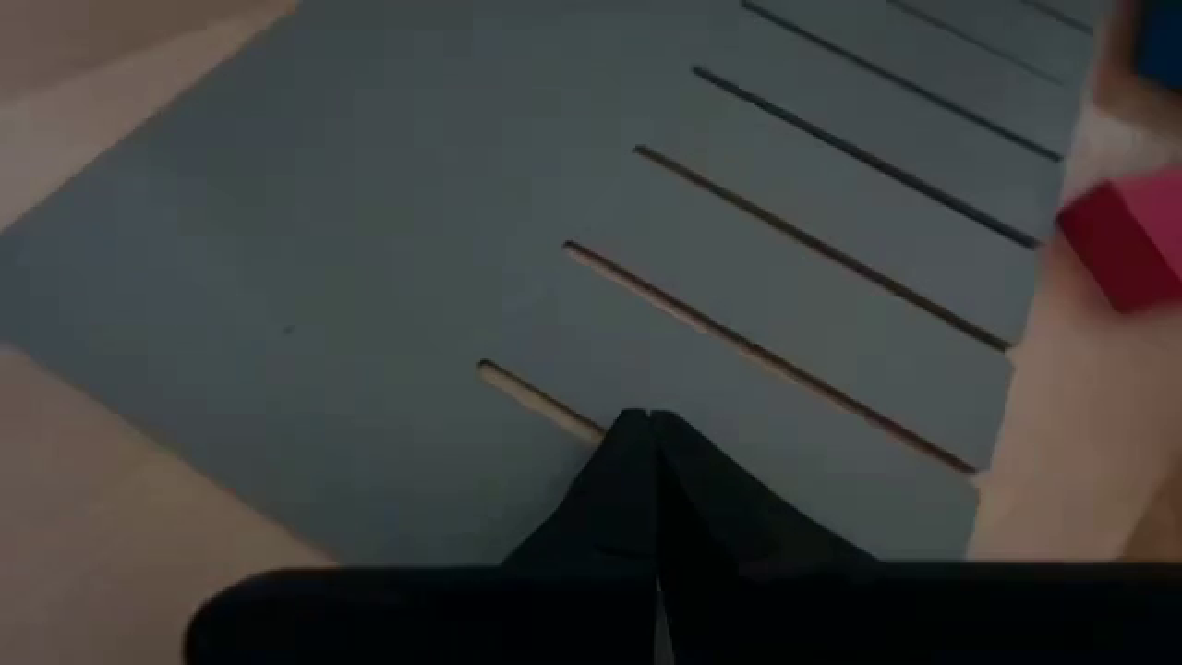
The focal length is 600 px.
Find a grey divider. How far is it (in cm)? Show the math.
Pixel: (868, 215)
Edges: (678, 116), (1028, 301)
Span in pixels = √((1028 − 678)² + (301 − 116)²) = 396 px
Physical span ≈ 8.2 cm
Depth = focal length × physical span / span in pixels = 600 × 8.2 / 396 = 12.4 cm
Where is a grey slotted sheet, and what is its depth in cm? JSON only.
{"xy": [272, 278], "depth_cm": 10.4}
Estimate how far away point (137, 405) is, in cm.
9.4
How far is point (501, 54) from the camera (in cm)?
13.0
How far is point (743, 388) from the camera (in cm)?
10.8
